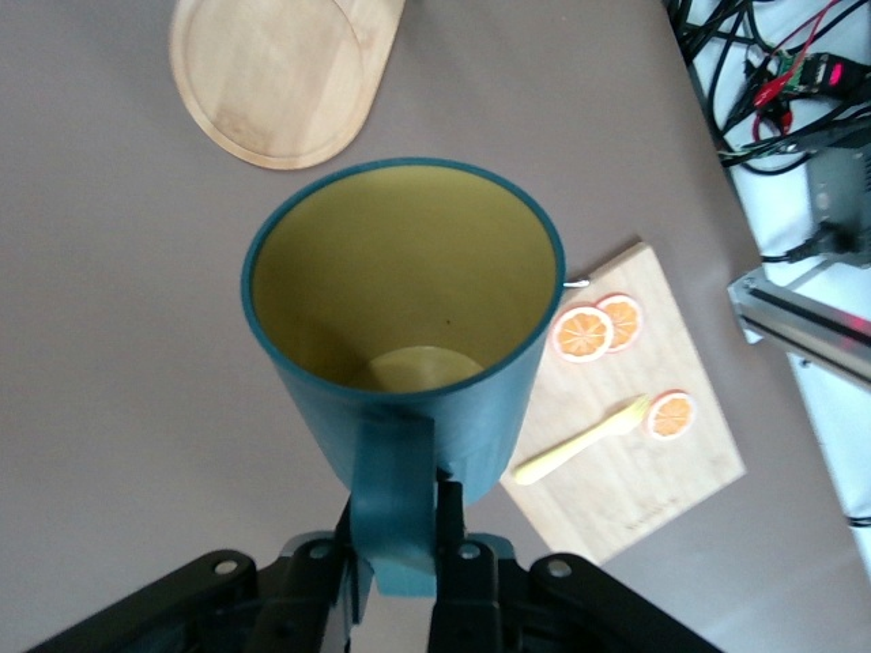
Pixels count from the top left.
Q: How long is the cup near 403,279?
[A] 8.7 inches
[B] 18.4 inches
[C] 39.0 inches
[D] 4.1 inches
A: [D] 4.1 inches
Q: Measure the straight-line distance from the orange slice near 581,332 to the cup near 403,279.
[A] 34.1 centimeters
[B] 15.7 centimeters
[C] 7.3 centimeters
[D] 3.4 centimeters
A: [A] 34.1 centimeters
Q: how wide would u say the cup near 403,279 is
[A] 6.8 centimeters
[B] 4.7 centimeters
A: [A] 6.8 centimeters
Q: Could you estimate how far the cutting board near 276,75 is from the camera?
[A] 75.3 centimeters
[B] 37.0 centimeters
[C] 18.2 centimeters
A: [B] 37.0 centimeters
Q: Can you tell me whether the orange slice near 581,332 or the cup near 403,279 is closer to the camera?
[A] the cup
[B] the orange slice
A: [A] the cup
